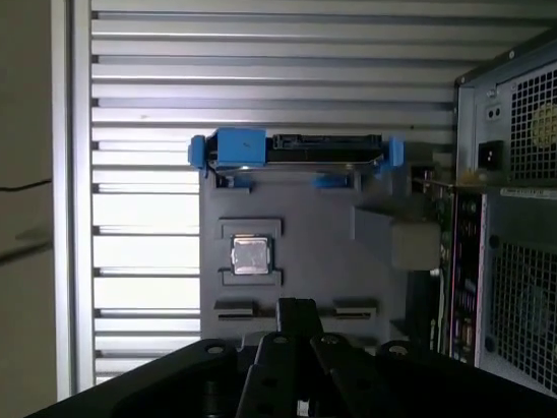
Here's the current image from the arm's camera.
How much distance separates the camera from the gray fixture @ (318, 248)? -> Roughly 37.2 cm.
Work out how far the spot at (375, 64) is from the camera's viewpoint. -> Roughly 37.2 cm.
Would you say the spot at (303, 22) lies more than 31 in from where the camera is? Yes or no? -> No.
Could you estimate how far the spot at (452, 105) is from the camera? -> Roughly 37.8 cm.
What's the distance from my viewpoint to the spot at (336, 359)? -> Roughly 10.1 cm.
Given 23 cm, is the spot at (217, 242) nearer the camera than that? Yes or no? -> No.
